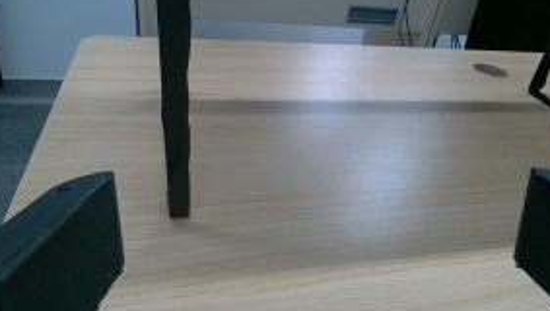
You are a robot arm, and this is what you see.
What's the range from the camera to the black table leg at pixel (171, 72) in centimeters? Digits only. 21.2
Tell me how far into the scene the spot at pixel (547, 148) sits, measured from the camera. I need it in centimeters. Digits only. 40.1
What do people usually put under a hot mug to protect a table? A coaster
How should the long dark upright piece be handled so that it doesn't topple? Grip it firmly and keep it upright
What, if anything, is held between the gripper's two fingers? Nothing
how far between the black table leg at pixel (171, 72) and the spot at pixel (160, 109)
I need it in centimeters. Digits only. 17.2
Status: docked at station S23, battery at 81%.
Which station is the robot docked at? The robot is docked at station S23.
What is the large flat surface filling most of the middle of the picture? It is a tabletop with a light wood-grain finish.
